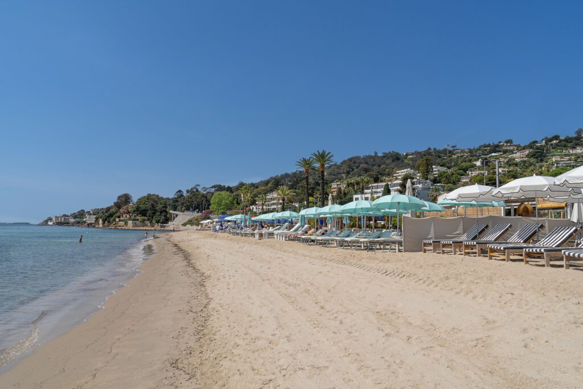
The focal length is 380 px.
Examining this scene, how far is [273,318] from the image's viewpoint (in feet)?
18.5

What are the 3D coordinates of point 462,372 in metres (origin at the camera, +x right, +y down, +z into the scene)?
(1.58, 1.64, 3.49)

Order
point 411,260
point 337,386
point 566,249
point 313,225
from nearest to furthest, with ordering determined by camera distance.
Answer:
point 337,386 < point 566,249 < point 411,260 < point 313,225

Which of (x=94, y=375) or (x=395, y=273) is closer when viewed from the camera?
(x=94, y=375)

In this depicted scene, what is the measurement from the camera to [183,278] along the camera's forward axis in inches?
470

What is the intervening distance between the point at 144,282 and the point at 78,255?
15133 mm

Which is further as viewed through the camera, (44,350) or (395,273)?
(395,273)

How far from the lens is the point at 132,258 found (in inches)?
880

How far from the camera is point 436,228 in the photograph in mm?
13617

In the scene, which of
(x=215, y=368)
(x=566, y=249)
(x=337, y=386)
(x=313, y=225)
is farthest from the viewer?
(x=313, y=225)

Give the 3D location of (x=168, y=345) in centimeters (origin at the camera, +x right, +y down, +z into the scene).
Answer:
(-167, 204, 510)

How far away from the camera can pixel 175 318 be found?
656cm

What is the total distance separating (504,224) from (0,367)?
13234mm

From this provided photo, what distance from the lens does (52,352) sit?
5.36 metres

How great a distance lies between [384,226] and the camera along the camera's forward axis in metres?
37.2

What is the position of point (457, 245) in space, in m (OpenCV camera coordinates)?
(5.36, 1.66, 12.18)

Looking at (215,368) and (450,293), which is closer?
(215,368)

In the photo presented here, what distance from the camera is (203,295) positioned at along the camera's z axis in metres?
8.40

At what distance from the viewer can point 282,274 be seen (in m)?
9.64

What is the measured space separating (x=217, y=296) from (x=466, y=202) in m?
13.6

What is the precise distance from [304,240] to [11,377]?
18.4 metres

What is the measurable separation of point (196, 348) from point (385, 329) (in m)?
2.41

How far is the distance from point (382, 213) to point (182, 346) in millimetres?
17233
